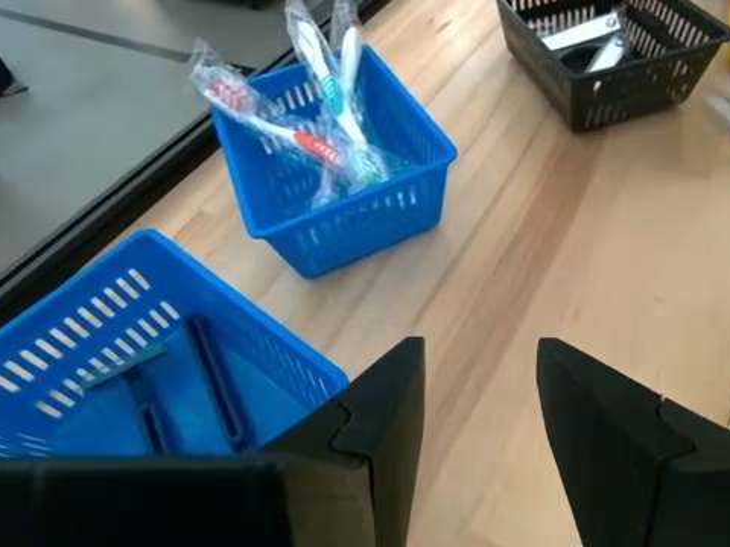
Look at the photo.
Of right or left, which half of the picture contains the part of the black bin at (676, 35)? Right
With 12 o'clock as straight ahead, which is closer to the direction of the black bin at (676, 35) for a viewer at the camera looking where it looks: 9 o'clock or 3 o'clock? 3 o'clock
